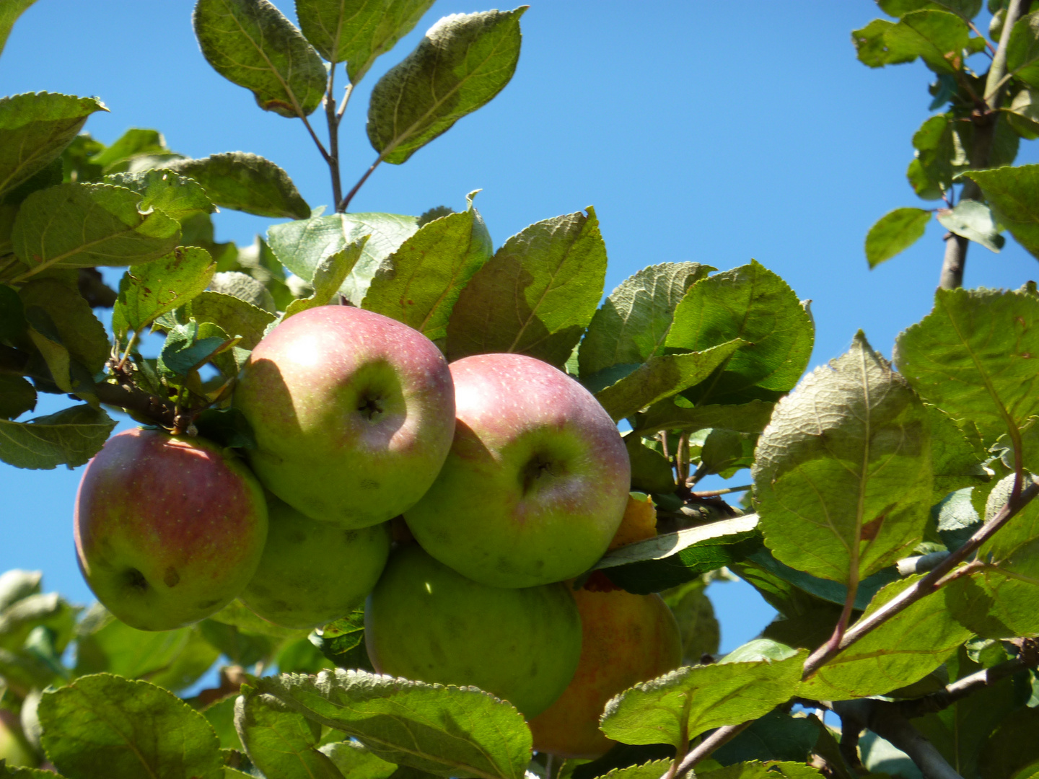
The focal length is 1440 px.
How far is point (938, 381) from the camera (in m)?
0.43
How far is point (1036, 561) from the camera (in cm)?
42.0
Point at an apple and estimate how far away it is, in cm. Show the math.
Pixel: (523, 477)
Edge pixels: (506, 585), (540, 361)
Span in the image = √((540 − 506)² + (585 − 361)²) = 227 px
Physical span ≈ 7.2 cm
Depth = focal length × physical span ÷ span in the image = 1440 × 7.2 ÷ 227 = 45.7 cm
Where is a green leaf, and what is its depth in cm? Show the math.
Pixel: (845, 469)
Edge pixels: (826, 576), (864, 335)
Span in the image = √((864 − 826)² + (576 − 335)²) = 244 px
Physical span ≈ 7.1 cm
Depth = focal length × physical span ÷ span in the image = 1440 × 7.1 ÷ 244 = 41.9 cm
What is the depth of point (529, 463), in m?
0.46
